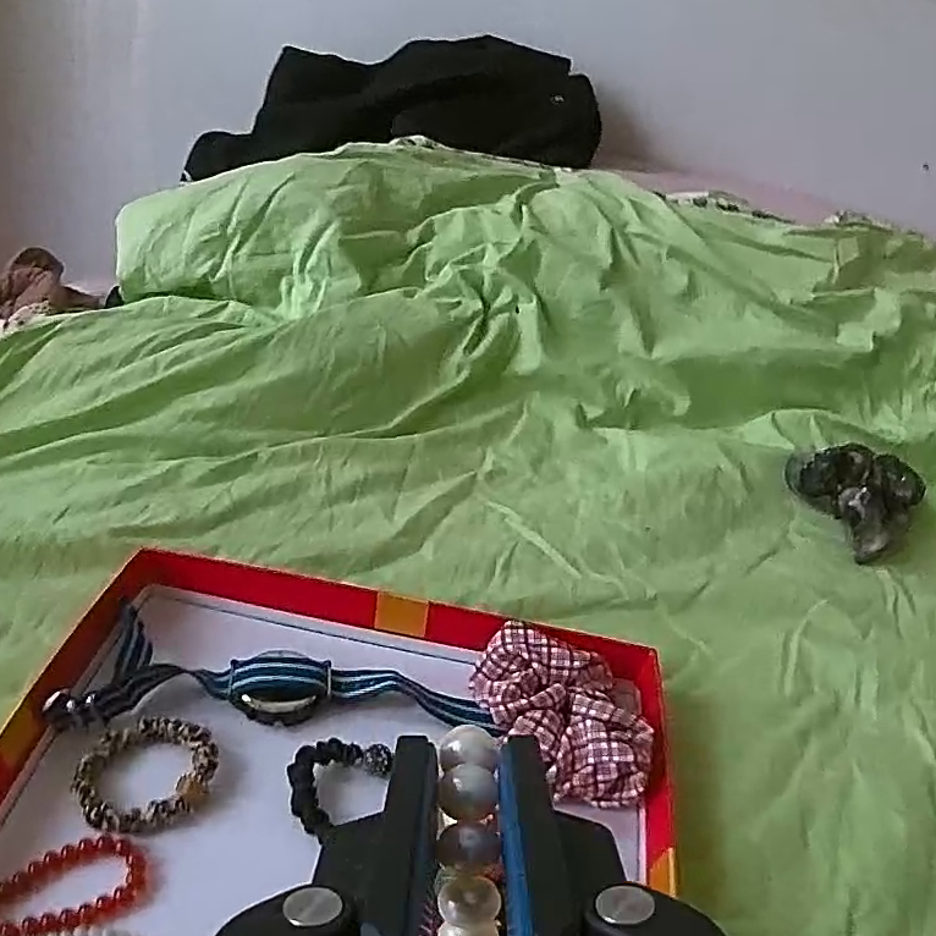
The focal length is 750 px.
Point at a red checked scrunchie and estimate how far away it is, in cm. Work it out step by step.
Position in the image: (567, 711)
Endpoints: (502, 628), (642, 798)
Span in pixels = √((642 − 502)² + (798 − 628)²) = 220 px
Physical span ≈ 9.7 cm
Distance from the camera = focal length × physical span / span in pixels = 750 × 9.7 / 220 = 33.1 cm
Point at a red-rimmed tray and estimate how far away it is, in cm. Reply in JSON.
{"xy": [11, 738], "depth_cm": 26.5}
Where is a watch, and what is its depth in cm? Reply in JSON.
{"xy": [273, 688], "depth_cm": 32.4}
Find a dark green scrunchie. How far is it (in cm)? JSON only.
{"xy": [855, 486], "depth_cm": 46.1}
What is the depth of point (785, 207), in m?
0.73
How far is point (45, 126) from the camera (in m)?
0.81
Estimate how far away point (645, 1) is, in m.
0.65
